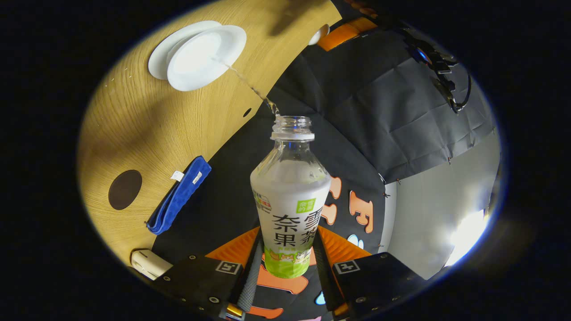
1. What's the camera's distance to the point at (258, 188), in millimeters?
77 millimeters
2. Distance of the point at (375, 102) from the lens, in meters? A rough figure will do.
0.73 meters
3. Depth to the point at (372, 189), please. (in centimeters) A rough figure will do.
82 centimeters
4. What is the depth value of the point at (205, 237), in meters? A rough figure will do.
0.30 meters
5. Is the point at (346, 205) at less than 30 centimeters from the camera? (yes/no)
No
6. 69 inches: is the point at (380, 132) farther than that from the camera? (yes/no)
No
